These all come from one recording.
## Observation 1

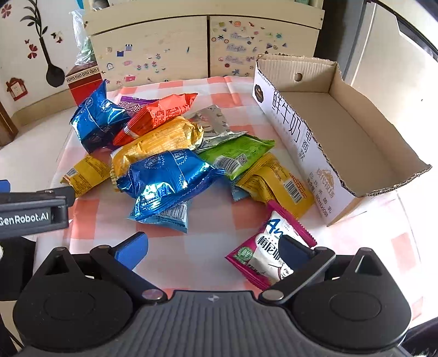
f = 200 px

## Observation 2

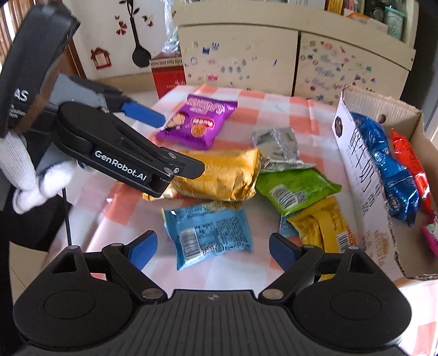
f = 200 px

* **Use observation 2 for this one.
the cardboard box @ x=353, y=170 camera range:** 21.5 cm.
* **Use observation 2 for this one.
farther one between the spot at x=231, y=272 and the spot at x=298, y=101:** The spot at x=298, y=101.
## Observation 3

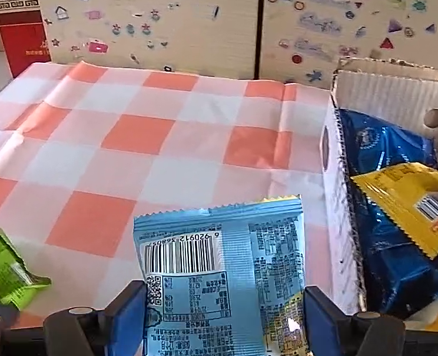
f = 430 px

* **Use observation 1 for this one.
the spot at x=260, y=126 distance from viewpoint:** 30.8 cm.
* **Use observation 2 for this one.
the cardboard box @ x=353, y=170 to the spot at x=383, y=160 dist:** 4.9 cm.
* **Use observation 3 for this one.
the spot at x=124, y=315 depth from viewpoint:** 10.8 cm.
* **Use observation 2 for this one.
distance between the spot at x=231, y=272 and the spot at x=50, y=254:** 23.8 cm.
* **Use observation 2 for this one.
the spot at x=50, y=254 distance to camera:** 19.9 cm.
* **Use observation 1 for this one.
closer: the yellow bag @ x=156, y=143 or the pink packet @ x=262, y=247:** The pink packet.
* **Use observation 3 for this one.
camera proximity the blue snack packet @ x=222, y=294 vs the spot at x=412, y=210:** The blue snack packet @ x=222, y=294.
